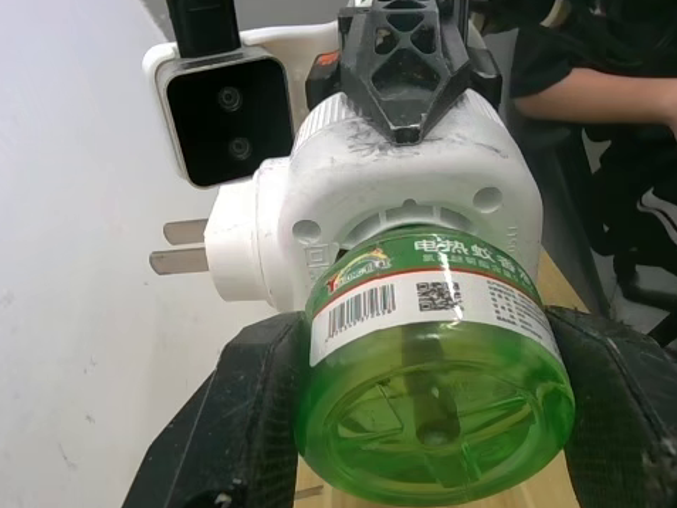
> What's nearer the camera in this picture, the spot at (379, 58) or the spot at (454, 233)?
the spot at (454, 233)
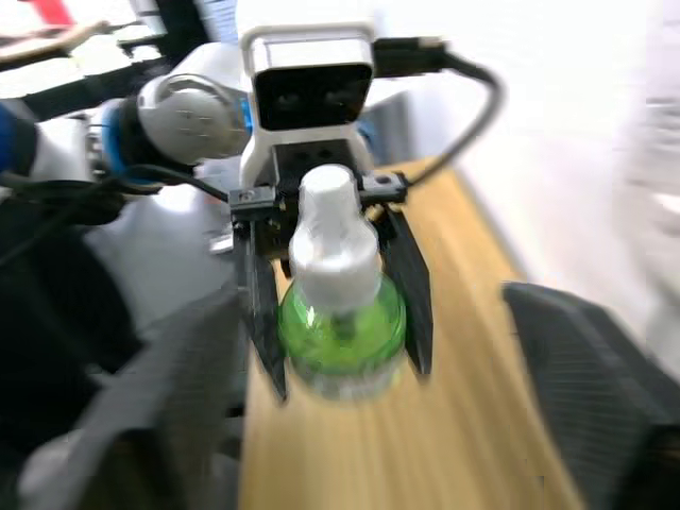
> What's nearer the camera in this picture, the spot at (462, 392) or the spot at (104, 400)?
the spot at (104, 400)
